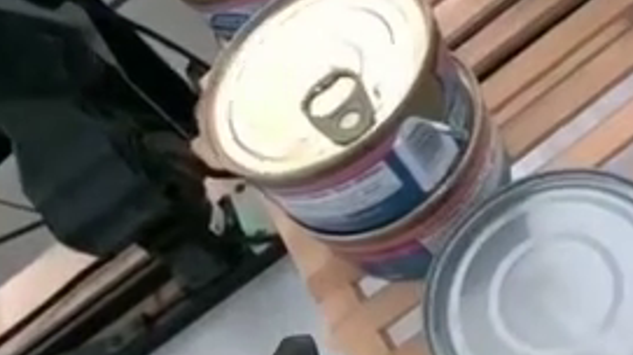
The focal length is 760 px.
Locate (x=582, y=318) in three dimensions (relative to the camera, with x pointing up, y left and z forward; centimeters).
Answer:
(-4.0, -7.5, 20.2)

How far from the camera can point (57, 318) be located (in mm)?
635

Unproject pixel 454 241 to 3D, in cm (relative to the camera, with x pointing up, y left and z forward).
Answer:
(-2.1, -4.5, 24.2)

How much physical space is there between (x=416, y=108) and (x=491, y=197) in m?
0.041

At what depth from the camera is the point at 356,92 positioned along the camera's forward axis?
0.236 metres

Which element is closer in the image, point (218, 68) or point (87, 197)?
point (218, 68)

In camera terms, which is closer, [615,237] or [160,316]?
[615,237]

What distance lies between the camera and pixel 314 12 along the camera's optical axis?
26.7 centimetres

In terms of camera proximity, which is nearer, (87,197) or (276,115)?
(276,115)

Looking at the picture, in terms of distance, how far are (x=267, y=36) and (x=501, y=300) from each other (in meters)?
0.123

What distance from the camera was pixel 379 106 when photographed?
229mm

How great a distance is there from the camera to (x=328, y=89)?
0.243m

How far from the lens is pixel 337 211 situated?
9.66 inches

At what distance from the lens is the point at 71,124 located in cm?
46.7

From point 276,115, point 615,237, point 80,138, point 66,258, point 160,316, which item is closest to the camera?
point 615,237

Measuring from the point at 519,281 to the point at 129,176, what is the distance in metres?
0.312

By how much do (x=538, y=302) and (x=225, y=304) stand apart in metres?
0.378

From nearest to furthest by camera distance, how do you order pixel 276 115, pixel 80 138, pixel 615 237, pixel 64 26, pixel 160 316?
pixel 64 26
pixel 615 237
pixel 276 115
pixel 80 138
pixel 160 316

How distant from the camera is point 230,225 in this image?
0.556 metres

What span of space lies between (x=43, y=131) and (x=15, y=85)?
328 millimetres

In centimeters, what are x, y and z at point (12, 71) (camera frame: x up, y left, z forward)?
(1.9, 5.6, 15.3)

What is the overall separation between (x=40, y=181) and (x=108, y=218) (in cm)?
4.4

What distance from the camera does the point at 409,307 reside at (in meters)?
0.281
